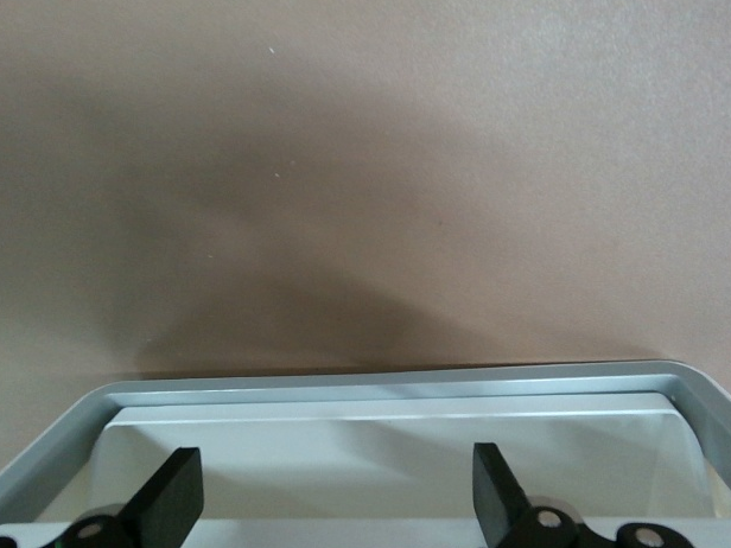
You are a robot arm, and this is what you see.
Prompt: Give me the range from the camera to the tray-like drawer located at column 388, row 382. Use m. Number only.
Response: 0.210

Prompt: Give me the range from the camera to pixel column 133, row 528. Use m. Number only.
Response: 0.111

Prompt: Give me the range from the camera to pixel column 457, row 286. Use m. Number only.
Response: 0.199

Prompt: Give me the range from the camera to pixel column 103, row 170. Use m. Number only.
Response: 0.197

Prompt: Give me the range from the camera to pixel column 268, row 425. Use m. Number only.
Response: 0.210

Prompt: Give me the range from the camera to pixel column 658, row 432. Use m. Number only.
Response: 0.185

